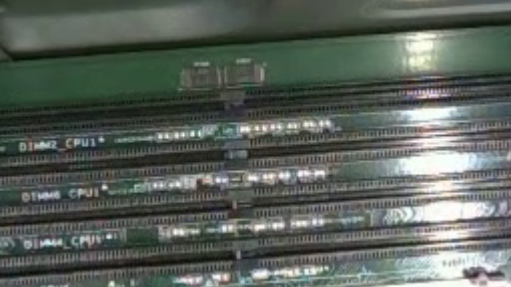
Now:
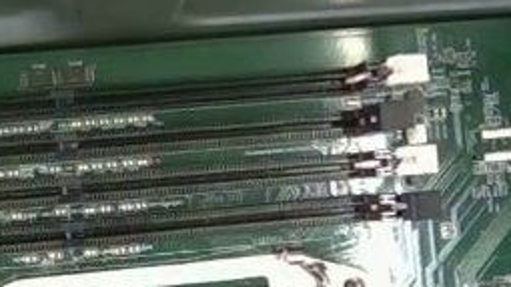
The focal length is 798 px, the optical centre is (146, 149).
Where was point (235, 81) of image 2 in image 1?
[425, 81]
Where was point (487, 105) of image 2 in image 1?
out of view
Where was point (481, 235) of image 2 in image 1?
out of view
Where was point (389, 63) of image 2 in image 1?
out of view
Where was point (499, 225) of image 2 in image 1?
out of view
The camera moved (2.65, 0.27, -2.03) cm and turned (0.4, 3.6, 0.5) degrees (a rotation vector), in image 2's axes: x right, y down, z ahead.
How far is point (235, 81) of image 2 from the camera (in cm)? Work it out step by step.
Match in image 1: (425, 81)
Lens distortion: small
Without the rotation = (425, 81) rotated by (-0.4, -3.6, -0.5) degrees = (369, 86)
Parallax in x = 369 − 235 = 134 px
Pixels from centre = 369 − 146 = 223 px
Depth = (focal length × move right − pixels from centre × move ahead) / parallax = (798 × 2.65 − 223 × (-2.03)) / 134 = (2114.7 − (-452.69)) / 134 = 2567.39 / 134 = 19.2 cm
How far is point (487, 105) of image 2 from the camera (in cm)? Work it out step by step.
Match in image 1: out of view, so can't triangulate
Depth by eye ≈ 19.6 cm
